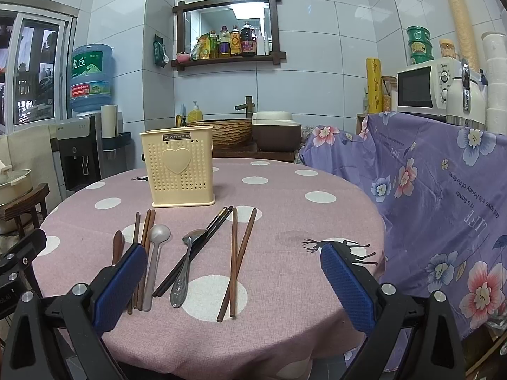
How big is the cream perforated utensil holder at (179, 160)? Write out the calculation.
Actual size ≈ 13.1 cm
Edges: (146, 168), (212, 165)
Apparent size = √((212 − 146)² + (168 − 165)²) = 66 px
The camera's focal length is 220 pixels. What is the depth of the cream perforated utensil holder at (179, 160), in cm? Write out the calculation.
Distance from the camera = focal length × actual size ÷ apparent size = 220 × 13.1 ÷ 66 = 43.7 cm
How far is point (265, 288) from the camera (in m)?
0.215
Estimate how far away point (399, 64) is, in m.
0.838
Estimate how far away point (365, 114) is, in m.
1.150
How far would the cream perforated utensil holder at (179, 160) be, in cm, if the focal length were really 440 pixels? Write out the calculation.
Distance from the camera = focal length × actual size ÷ apparent size = 440 × 13.1 ÷ 66 = 87.3 cm
